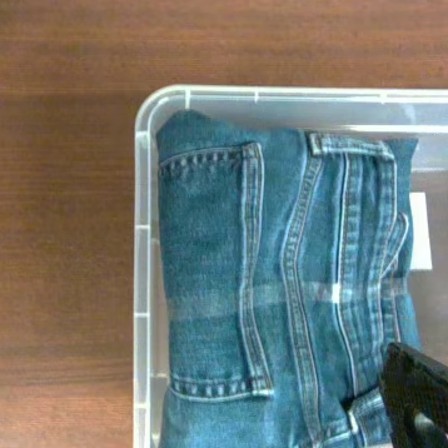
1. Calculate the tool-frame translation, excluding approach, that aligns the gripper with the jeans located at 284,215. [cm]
6.2 right; 3.9 down
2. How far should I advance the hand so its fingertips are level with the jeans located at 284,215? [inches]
6.6
